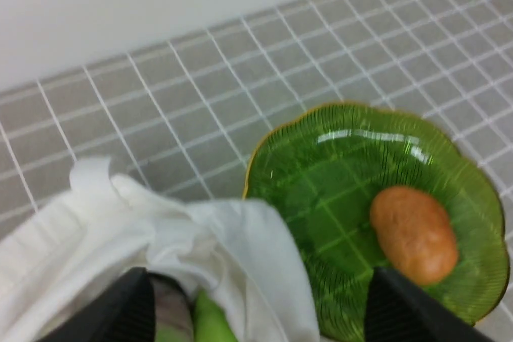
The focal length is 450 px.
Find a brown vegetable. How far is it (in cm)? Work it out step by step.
Pixel: (408, 215)
Endpoints: (397, 186), (434, 283)
Apparent span = √((434 − 397)² + (283 − 186)²) = 104 px
Actual span ≈ 8.9 cm
Distance from the camera = focal length × actual span / apparent span = 450 × 8.9 / 104 = 38.5 cm
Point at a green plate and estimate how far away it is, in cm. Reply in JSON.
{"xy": [357, 149], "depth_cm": 46.9}
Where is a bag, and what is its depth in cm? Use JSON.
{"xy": [152, 242], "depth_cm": 21.5}
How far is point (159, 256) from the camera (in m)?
0.216
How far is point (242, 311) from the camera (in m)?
0.223
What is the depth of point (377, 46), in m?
0.566
